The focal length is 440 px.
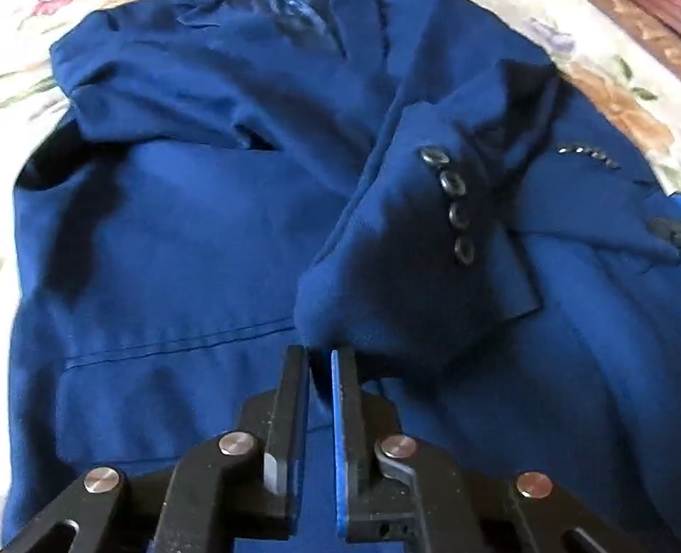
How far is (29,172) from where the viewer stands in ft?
0.61

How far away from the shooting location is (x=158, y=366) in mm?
153

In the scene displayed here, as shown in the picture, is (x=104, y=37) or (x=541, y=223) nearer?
(x=541, y=223)

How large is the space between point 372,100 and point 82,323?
21.4cm

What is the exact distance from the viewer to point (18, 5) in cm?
38.2

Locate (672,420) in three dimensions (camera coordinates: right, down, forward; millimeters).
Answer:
(149, 66, 146)

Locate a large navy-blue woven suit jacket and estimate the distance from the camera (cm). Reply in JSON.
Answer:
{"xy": [192, 231], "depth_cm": 19.2}

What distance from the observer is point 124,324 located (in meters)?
0.16

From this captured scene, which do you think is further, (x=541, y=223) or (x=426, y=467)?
(x=541, y=223)

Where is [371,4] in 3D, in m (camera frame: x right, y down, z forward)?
(0.033, -0.272, 0.377)

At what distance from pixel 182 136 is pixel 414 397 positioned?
0.578 ft

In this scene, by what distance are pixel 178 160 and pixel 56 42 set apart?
0.761 ft

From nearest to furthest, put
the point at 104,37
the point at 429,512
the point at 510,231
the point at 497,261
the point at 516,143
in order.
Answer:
the point at 429,512, the point at 497,261, the point at 510,231, the point at 516,143, the point at 104,37

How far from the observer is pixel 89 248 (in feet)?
0.58

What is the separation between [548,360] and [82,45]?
0.39m

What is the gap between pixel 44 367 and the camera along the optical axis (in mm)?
140

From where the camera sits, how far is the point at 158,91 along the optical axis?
0.737ft

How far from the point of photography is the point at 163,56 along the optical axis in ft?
0.72
